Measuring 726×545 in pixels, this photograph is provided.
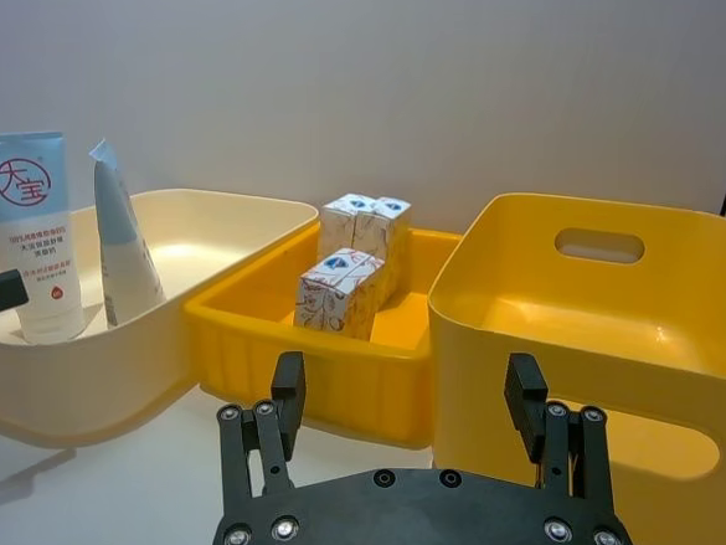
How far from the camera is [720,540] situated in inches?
8.68

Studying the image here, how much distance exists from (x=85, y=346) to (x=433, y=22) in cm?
39.7

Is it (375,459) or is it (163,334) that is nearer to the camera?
(375,459)

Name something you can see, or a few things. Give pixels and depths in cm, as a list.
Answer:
- big yellow bin (673, 344): 44.0 cm

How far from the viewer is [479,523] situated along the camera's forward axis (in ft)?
0.363

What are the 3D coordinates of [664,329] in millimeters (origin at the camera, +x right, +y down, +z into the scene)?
(287, 54, 452)

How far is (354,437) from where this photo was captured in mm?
328

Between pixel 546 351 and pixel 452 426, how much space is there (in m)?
0.076

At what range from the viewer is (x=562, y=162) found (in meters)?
0.454

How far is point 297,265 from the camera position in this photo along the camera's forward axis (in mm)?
478

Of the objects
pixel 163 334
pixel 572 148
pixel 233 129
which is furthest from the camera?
pixel 233 129

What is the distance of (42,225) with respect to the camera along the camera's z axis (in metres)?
0.406

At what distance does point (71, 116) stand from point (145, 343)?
0.500 metres

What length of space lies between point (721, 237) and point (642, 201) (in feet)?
0.231

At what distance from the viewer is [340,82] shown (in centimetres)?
50.9

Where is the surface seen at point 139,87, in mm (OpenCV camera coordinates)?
(-277, -230, 609)

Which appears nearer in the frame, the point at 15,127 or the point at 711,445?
the point at 711,445

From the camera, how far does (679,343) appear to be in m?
0.438
